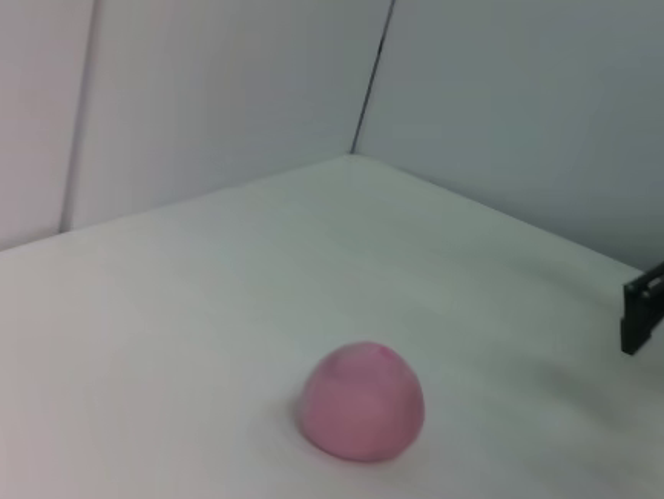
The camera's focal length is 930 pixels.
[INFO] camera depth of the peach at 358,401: 0.453 m
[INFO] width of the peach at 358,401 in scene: 0.062 m
